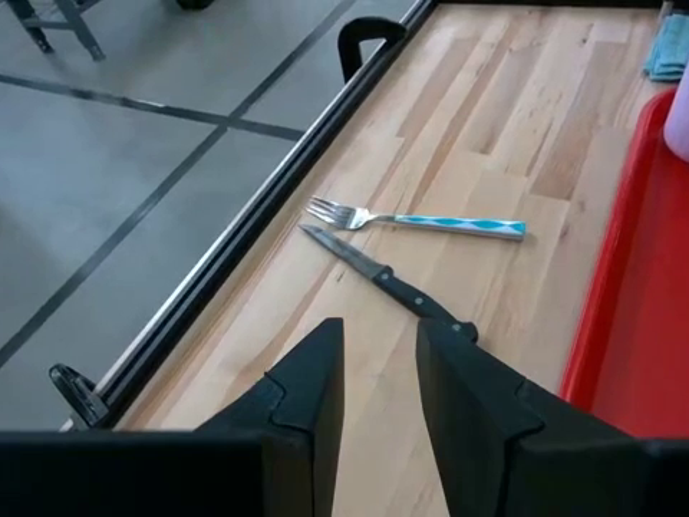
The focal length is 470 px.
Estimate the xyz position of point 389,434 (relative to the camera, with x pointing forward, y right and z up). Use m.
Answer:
(0.334, 0.033, -0.127)

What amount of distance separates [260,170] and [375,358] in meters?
1.68

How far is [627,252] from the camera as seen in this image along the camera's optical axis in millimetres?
383

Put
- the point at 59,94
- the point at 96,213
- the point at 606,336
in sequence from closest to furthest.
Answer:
the point at 606,336
the point at 96,213
the point at 59,94

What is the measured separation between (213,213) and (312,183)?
1.40 m

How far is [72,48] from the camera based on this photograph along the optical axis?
3.23 m

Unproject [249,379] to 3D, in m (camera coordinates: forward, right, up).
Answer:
(0.385, -0.079, -0.101)

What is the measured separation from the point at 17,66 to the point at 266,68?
2.03m

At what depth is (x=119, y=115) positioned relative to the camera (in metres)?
2.50

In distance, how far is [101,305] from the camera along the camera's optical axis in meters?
1.66

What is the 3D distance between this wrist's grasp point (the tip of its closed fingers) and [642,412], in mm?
283

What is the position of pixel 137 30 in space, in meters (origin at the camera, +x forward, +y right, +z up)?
(3.212, -1.441, 1.580)

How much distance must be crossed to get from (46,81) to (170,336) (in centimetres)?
333.3

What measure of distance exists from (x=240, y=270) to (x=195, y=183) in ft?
5.40

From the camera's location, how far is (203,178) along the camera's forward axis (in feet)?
6.55

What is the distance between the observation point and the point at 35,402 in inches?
57.05

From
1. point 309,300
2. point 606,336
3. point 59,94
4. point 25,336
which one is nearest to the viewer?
point 606,336

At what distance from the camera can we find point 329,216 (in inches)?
19.09

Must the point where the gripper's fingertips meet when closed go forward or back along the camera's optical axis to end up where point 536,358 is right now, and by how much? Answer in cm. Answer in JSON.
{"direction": "forward", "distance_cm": 23.7}

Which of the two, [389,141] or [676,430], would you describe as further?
[389,141]

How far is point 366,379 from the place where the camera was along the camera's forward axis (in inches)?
14.34

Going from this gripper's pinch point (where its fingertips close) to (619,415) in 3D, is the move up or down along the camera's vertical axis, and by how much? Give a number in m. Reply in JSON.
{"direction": "down", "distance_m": 0.085}

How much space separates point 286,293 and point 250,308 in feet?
0.12

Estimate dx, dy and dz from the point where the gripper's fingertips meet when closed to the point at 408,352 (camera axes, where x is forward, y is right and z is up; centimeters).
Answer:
(26.3, 4.1, -5.5)

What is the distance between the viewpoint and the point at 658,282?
0.36m

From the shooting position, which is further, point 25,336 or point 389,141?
point 25,336

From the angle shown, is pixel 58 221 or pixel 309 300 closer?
pixel 309 300
